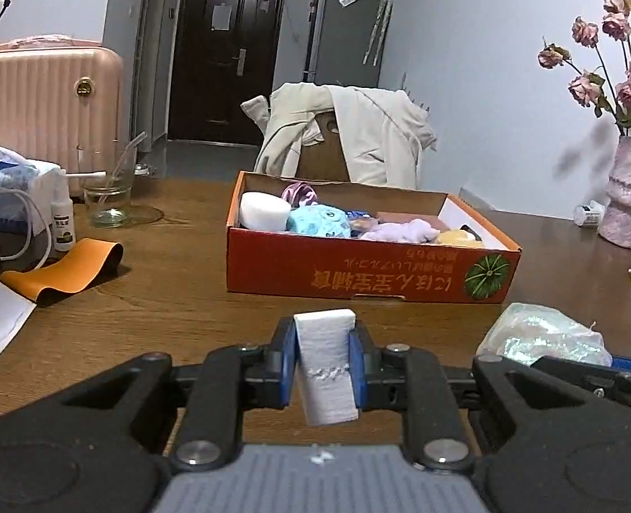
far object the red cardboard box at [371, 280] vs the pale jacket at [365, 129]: pale jacket
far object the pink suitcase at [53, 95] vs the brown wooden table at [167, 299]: pink suitcase
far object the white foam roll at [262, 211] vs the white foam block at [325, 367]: white foam roll
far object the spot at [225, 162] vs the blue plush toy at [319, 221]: spot at [225, 162]
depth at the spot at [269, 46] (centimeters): 433.2
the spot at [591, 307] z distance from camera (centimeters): 48.9
